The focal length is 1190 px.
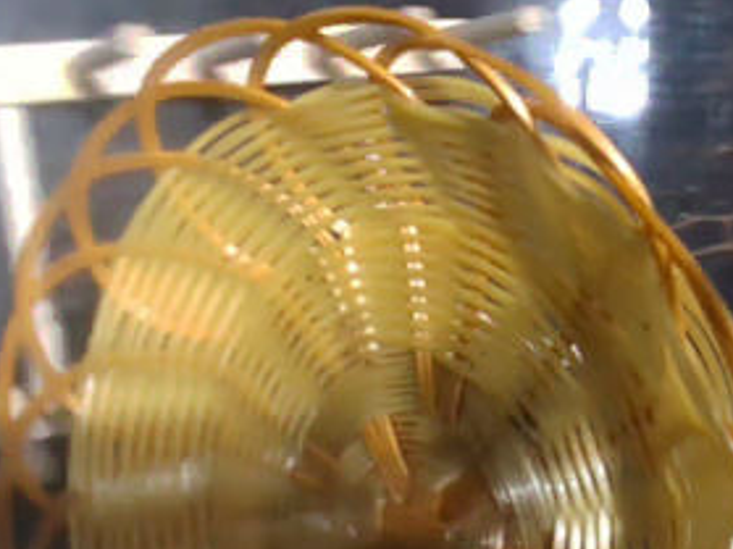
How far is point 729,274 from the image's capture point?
56.2 centimetres

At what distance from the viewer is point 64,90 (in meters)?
0.441

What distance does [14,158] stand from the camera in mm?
440

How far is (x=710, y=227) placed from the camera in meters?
0.556

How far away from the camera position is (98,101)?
44.9 centimetres

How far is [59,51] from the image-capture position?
443 millimetres

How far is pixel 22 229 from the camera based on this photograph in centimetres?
44.0

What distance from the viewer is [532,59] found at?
0.515 metres

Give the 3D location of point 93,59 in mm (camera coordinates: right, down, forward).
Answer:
(-95, -76, 446)

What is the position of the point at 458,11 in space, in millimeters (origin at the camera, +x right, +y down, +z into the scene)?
(39, -109, 502)

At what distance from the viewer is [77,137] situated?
44.8 centimetres

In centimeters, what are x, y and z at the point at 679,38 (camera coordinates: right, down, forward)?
(14.4, -11.0, 54.3)
